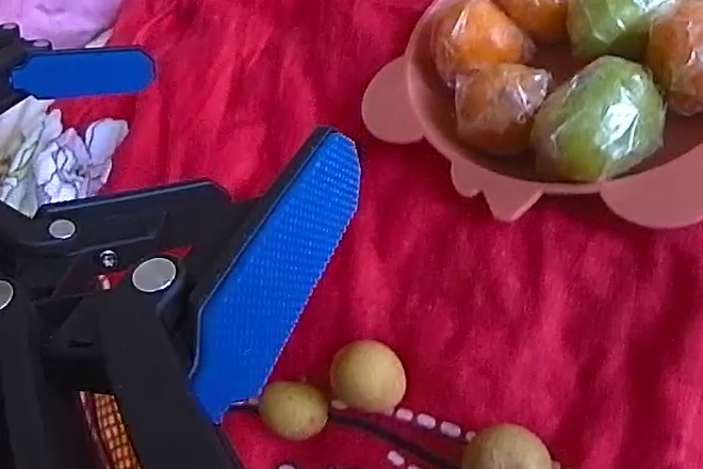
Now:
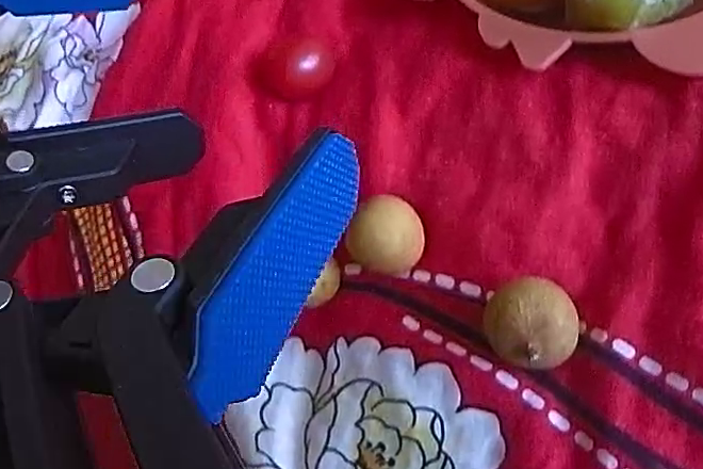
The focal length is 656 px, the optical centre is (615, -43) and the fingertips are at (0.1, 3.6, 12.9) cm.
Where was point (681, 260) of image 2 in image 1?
[648, 408]
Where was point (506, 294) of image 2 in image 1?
[482, 441]
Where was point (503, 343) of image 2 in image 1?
out of view
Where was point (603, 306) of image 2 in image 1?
[575, 449]
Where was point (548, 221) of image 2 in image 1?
[522, 367]
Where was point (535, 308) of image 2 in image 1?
[508, 457]
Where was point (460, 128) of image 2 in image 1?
[437, 274]
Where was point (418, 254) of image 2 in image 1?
[399, 396]
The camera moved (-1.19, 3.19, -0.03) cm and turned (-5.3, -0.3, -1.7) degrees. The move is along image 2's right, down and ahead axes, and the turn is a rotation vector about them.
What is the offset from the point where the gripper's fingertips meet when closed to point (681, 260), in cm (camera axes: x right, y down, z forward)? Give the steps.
In image 1: (648, 408)
Lens distortion: too large to triangulate
Estimated depth ≈ 17.1 cm
Right of the camera ≈ 1.9 cm
Down from the camera ≈ 8.6 cm
Offset = (right, down, depth) - fingertips = (1.9, 8.6, 17.1) - (0.1, 3.6, 12.9) = (1.8, 5.0, 4.2) cm
Would closing now pinch that exact spot? no
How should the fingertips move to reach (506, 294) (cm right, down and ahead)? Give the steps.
In image 1: (482, 441)
Lens distortion: too large to triangulate
Estimated depth ≈ 15.9 cm
Right of the camera ≈ -2.9 cm
Down from the camera ≈ 9.1 cm
Offset = (right, down, depth) - fingertips = (-2.9, 9.1, 15.9) - (0.1, 3.6, 12.9) = (-3.0, 5.5, 3.0) cm
Would closing now pinch that exact spot? no
